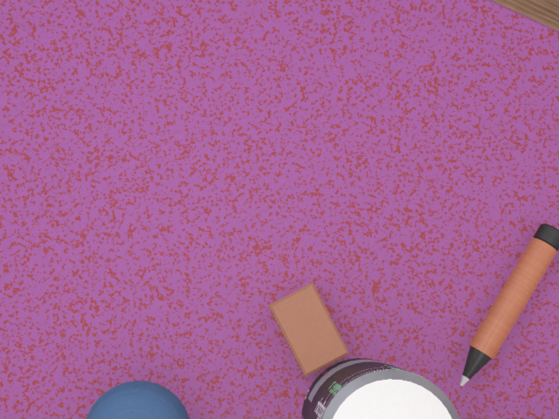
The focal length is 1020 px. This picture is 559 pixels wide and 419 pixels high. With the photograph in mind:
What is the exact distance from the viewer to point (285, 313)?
1.828 ft

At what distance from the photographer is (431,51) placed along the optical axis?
595 millimetres

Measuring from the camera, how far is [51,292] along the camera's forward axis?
57.3 cm

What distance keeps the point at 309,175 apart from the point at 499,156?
0.110 m

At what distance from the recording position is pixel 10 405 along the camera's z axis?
56.6 centimetres

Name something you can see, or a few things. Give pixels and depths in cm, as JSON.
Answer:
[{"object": "block", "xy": [308, 329], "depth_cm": 55.7}]

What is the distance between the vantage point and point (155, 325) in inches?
22.58

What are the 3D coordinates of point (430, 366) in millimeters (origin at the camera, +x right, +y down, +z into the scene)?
(85, 88, 577)

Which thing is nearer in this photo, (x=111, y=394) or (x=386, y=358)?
(x=111, y=394)

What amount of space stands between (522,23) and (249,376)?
25.9 cm

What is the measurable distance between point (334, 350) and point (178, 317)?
9.0 centimetres

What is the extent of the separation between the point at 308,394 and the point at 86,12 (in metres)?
0.251

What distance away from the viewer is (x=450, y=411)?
45.5cm

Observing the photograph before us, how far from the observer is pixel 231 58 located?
0.590 meters

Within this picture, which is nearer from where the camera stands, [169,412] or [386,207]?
[169,412]

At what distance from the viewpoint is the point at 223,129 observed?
0.586 m

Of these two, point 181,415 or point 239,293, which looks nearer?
point 181,415

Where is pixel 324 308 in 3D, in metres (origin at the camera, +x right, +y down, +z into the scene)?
(0.025, 0.054, 0.559)
